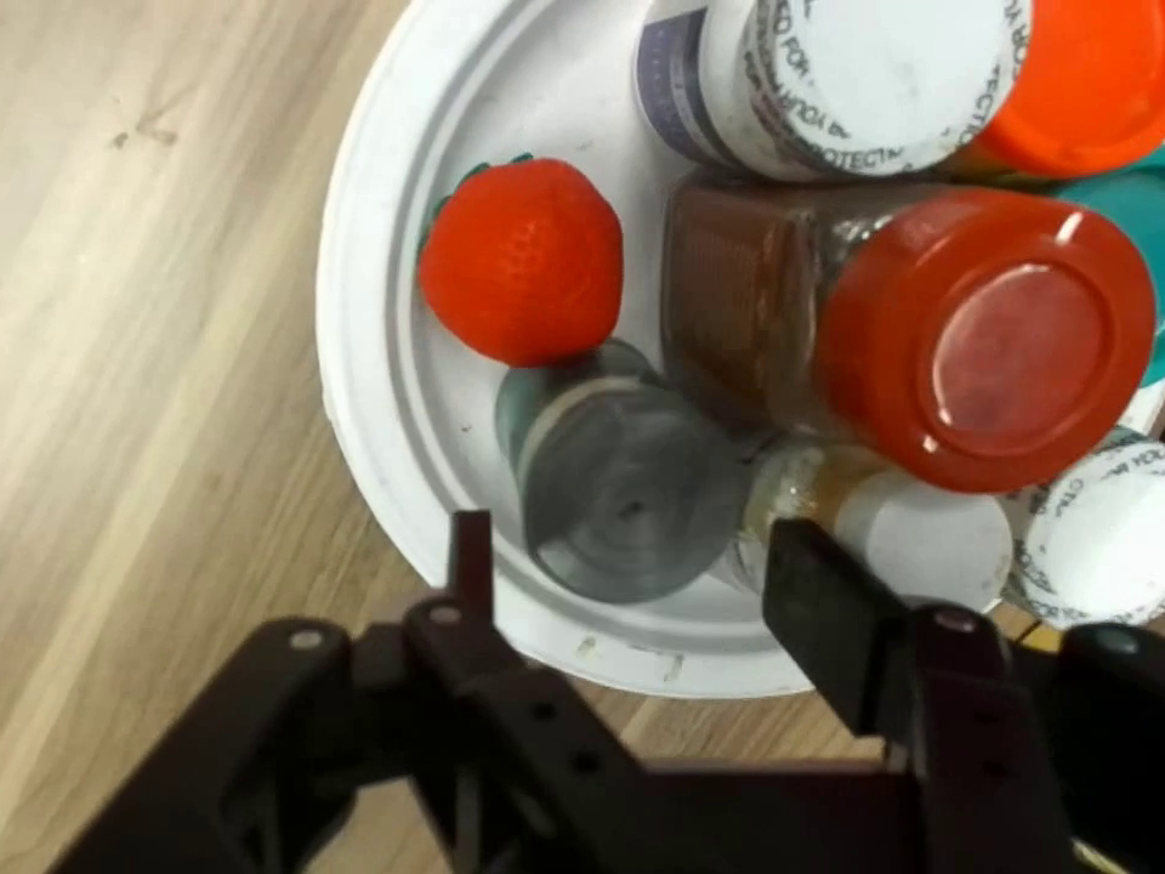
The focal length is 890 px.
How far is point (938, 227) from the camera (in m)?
0.125
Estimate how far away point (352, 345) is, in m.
0.210
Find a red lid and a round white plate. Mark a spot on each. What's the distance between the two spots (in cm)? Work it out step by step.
Red lid: at (984, 341), depth ≈ 12.4 cm
Round white plate: at (499, 80), depth ≈ 20.2 cm
Gap across the image ≈ 9.4 cm
Depth gap = 20.2 - 12.4 = 7.8 cm
Straight-line distance = sqrt(gap across the image^2 + depth gap^2) = sqrt(9.4^2 + 7.8^2) = 12.2 cm
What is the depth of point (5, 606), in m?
0.246
